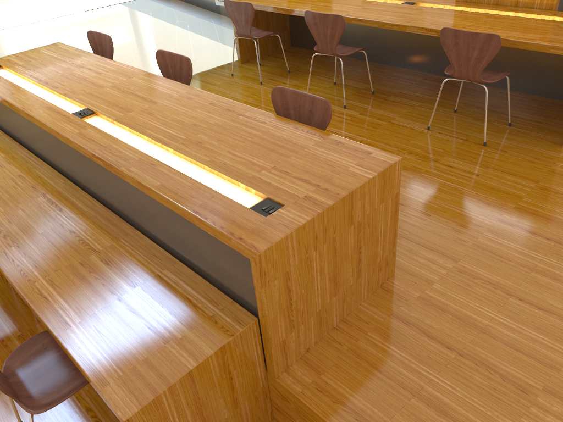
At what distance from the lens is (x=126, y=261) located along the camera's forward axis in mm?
1994

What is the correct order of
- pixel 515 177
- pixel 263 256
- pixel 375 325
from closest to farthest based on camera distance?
pixel 263 256 < pixel 375 325 < pixel 515 177

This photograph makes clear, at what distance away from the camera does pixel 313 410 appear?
5.56 ft

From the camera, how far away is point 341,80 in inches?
171

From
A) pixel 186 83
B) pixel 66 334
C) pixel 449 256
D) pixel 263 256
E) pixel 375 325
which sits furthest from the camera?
pixel 186 83

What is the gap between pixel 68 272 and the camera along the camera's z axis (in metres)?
1.97

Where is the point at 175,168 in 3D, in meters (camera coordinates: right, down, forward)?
(-0.44, -0.18, 2.01)

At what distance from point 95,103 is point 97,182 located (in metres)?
0.57

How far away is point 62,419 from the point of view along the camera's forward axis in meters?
2.10

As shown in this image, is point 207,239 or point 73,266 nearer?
point 207,239

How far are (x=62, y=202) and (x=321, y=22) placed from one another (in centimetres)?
226

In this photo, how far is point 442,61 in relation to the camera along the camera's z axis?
163 inches

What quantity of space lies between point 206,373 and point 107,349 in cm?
34

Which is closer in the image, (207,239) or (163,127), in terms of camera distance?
(207,239)

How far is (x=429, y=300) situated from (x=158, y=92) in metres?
1.79

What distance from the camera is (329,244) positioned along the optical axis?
174cm

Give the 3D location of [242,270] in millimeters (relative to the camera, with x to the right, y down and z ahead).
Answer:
(-129, 197, 1627)

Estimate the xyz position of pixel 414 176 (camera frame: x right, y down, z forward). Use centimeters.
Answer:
(79, -20, 290)

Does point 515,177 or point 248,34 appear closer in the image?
point 515,177

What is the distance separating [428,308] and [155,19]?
11.7ft

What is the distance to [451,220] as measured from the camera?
253 centimetres

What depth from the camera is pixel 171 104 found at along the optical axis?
2547 millimetres

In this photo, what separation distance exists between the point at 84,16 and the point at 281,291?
11.0 feet
